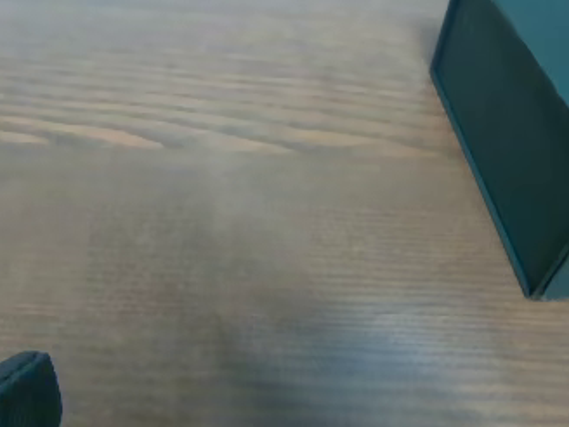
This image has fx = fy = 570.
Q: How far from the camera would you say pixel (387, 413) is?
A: It's roughly 227 mm from the lens.
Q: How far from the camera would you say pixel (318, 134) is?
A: It's roughly 328 mm from the lens.
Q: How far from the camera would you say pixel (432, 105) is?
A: It's roughly 352 mm from the lens.
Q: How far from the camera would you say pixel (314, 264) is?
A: It's roughly 270 mm from the lens.
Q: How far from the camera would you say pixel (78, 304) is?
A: It's roughly 250 mm from the lens.
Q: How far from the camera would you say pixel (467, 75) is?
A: It's roughly 316 mm from the lens.
